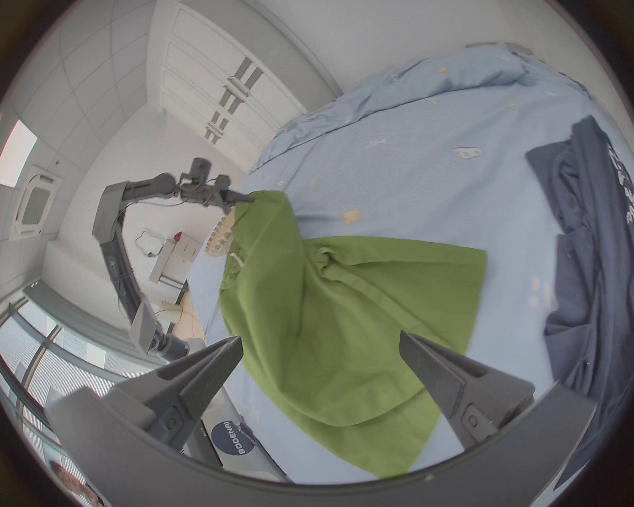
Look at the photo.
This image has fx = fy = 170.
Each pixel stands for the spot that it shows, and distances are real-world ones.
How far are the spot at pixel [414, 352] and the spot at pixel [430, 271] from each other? Roughly 5.0 inches
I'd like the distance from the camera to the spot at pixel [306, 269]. Roughly 10.7 inches
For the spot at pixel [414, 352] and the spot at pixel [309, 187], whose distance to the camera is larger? The spot at pixel [309, 187]
